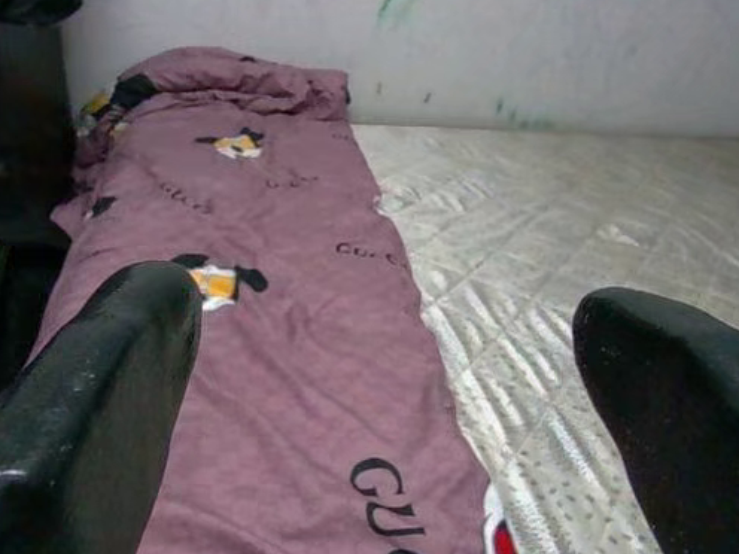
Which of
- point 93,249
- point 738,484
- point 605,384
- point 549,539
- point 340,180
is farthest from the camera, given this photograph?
point 340,180

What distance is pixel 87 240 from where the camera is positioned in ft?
2.58

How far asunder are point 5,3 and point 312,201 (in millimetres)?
494

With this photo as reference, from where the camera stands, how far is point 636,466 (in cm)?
8.7

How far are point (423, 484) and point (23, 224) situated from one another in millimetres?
802

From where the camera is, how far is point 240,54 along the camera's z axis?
4.037ft

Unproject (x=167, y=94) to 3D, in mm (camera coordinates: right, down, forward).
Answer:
(-400, -361, 1177)

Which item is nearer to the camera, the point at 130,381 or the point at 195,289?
the point at 130,381

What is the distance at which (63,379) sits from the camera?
0.210ft

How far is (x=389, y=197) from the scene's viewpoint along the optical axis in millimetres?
1037

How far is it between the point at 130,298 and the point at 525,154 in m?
1.32

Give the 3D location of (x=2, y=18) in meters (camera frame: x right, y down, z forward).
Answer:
(-0.501, -0.352, 0.801)

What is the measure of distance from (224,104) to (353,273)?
2.002 ft

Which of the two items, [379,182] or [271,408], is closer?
[271,408]

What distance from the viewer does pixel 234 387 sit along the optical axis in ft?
1.87

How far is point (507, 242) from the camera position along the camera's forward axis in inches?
37.13

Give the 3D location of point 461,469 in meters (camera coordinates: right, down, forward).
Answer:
(0.075, 0.158, 0.500)

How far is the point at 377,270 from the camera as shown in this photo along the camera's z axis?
774 millimetres

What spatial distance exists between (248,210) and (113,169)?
266mm

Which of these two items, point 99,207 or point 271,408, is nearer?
point 271,408

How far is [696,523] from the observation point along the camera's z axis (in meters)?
0.07

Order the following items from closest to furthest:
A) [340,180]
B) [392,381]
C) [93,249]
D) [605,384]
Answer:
[605,384] → [392,381] → [93,249] → [340,180]

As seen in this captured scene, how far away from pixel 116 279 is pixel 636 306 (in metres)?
0.08
